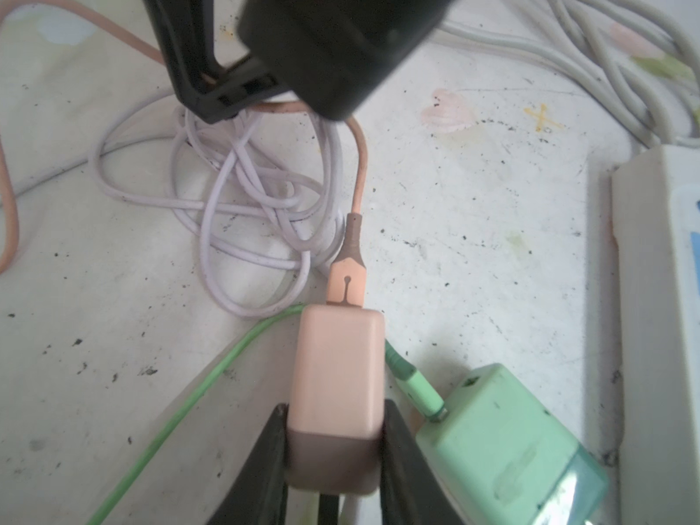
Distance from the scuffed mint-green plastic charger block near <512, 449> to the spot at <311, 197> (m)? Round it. 0.13 m.
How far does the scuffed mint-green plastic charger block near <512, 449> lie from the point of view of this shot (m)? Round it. 0.10 m.
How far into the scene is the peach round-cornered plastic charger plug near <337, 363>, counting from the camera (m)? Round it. 0.08 m.
